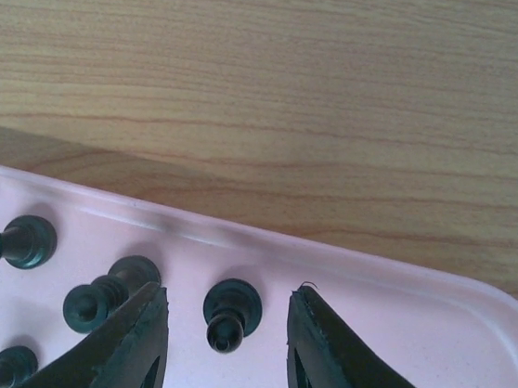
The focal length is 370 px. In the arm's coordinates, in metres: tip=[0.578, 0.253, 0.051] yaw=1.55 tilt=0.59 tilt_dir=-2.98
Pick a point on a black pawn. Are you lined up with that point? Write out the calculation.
Black pawn: at (231, 303)
Where the gripper would land: (236, 295)
Gap right in the image ≈ -0.001 m
Gap up in the image ≈ -0.003 m
Image right, in the arm's axes = (cos(yaw), sin(yaw)) = (cos(1.55), sin(1.55)) = (0.021, 1.000)
Image up, in the arm's axes = (-sin(yaw), cos(yaw)) = (-1.000, 0.021)
Move = gap right · image right + gap up · image up = -0.001 · (0.021, 1.000) + (-0.003) · (-1.000, 0.021) = (0.003, -0.001) m
Target = tip + move = (0.578, 0.253) + (0.003, -0.001) = (0.581, 0.252) m
Length of the move = √(0.003² + (-0.001)²) = 0.003 m
Lined up (within 0.02 m)? 0.003 < 0.02, so yes
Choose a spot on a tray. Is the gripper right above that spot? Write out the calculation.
Tray: at (447, 330)
Where the gripper would land: (236, 295)
Gap right in the image ≈ 0.066 m
Gap up in the image ≈ -0.013 m
Image right, in the arm's axes = (cos(yaw), sin(yaw)) = (cos(1.55), sin(1.55)) = (0.021, 1.000)
Image up, in the arm's axes = (-sin(yaw), cos(yaw)) = (-1.000, 0.021)
Move = gap right · image right + gap up · image up = 0.066 · (0.021, 1.000) + (-0.013) · (-1.000, 0.021) = (0.014, 0.066) m
Target = tip + move = (0.578, 0.253) + (0.014, 0.066) = (0.592, 0.319) m
Length of the move = √(0.014² + 0.066²) = 0.067 m
Lined up (within 0.02 m)? 0.067 ≥ 0.02, so no
